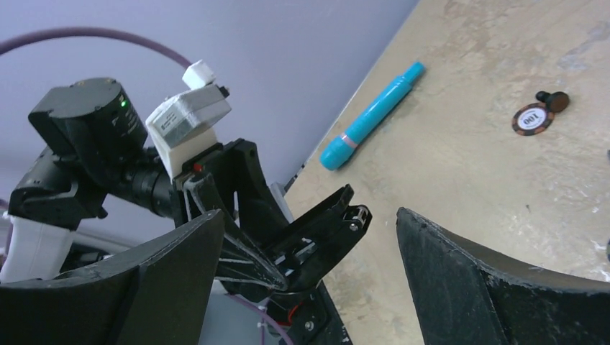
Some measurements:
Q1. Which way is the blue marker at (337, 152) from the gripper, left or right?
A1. right

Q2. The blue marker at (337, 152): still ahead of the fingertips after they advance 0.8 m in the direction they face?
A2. no

